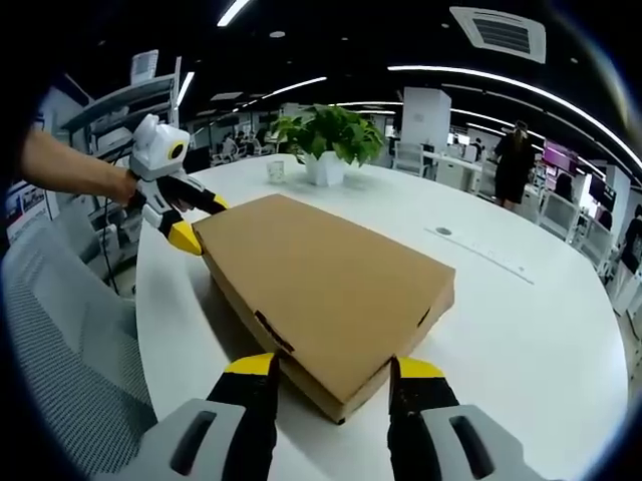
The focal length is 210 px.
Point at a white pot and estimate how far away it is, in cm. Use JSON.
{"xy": [326, 170], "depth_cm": 68.3}
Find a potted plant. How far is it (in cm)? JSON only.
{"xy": [331, 137], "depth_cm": 58.4}
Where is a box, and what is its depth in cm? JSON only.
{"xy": [328, 293], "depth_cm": 14.1}
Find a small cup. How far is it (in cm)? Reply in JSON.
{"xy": [277, 165], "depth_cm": 73.8}
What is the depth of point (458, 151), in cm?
400.4
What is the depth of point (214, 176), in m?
0.99
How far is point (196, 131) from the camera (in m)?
4.54
